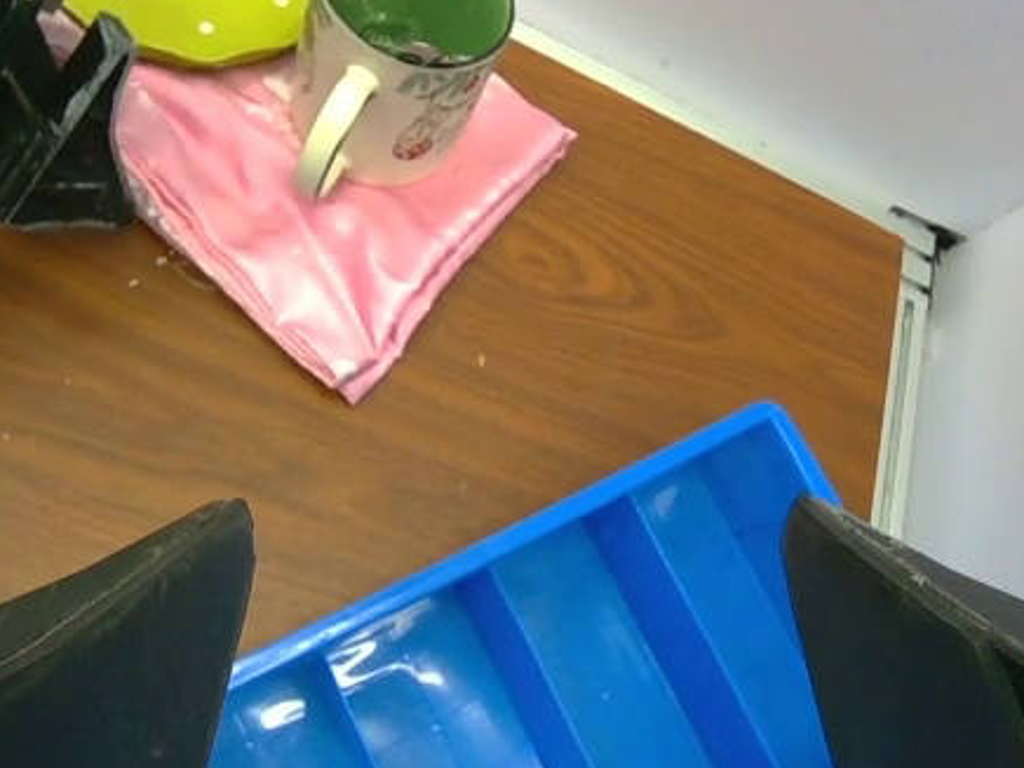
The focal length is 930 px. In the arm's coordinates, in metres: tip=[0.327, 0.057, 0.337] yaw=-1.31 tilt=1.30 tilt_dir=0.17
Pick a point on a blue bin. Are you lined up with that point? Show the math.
Blue bin: pixel (555, 743)
Where the gripper would land if lowered vertically: (299, 697)
Error right in the image ≈ 0.115 m
Error up in the image ≈ -0.018 m
Image right, in the arm's axes = (cos(yaw), sin(yaw)) = (cos(-1.31), sin(-1.31)) = (0.258, -0.966)
Image up, in the arm's axes = (-sin(yaw), cos(yaw)) = (0.966, 0.258)
Move = error right * image right + error up * image up = 0.115 * (0.258, -0.966) + (-0.018) * (0.966, 0.258) = (0.012, -0.116) m
Target = tip + move = (0.327, 0.057) + (0.012, -0.116) = (0.339, -0.059) m
Distance to move = sqrt(0.012^2 + (-0.116)^2) = 0.117 m
Lined up (within 0.02 m)? 0.117 >= 0.02, so no
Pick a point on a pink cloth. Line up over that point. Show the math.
Pink cloth: pixel (341, 278)
Where the gripper would land if lowered vertically: (299, 697)
Error right in the image ≈ 0.000 m
Error up in the image ≈ 0.213 m
Image right, in the arm's axes = (cos(yaw), sin(yaw)) = (cos(-1.31), sin(-1.31)) = (0.258, -0.966)
Image up, in the arm's axes = (-sin(yaw), cos(yaw)) = (0.966, 0.258)
Move = error right * image right + error up * image up = 0.000 * (0.258, -0.966) + 0.213 * (0.966, 0.258) = (0.206, 0.055) m
Target = tip + move = (0.327, 0.057) + (0.206, 0.055) = (0.533, 0.112) m
Distance to move = sqrt(0.206^2 + 0.055^2) = 0.213 m
Lined up before moving (within 0.02 m)? 0.213 >= 0.02, so no
